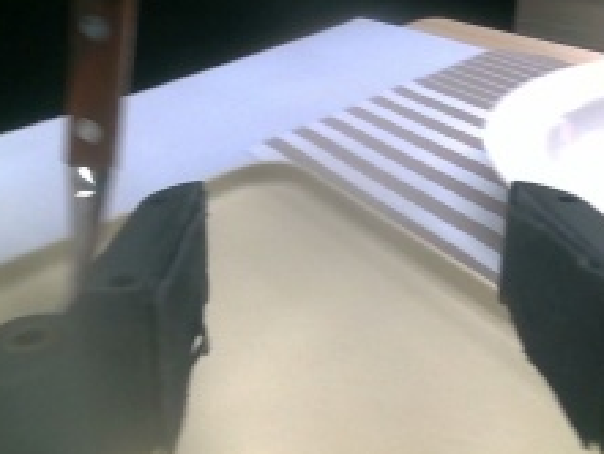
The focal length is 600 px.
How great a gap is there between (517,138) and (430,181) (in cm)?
5.3

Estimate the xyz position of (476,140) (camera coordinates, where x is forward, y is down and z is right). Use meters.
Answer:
(0.361, -0.053, 0.107)

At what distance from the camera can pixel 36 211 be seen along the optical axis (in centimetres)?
36.1

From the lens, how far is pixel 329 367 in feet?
0.75

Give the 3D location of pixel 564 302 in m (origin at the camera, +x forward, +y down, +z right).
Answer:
(0.086, 0.011, 0.038)

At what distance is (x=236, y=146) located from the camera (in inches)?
15.71

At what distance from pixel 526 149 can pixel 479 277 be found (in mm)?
88

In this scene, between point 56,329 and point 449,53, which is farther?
point 449,53

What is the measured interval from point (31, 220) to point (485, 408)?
277mm

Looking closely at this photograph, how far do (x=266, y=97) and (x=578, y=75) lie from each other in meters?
0.23

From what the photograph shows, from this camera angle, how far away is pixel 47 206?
1.201 feet

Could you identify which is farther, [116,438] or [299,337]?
[299,337]

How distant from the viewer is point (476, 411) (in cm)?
20.5

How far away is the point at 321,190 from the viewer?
0.32m

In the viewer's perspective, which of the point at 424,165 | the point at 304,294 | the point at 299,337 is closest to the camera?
the point at 299,337

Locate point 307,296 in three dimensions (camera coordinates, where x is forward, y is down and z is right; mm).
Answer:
(263, 30, 3)

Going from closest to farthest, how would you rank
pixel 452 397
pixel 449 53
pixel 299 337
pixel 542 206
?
pixel 542 206, pixel 452 397, pixel 299 337, pixel 449 53

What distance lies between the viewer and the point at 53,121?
0.48 meters

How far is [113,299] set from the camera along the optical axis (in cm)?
7.3

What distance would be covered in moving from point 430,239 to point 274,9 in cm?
68.5

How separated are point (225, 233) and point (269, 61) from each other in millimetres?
272

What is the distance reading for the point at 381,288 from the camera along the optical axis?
0.26m

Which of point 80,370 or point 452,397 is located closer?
point 80,370
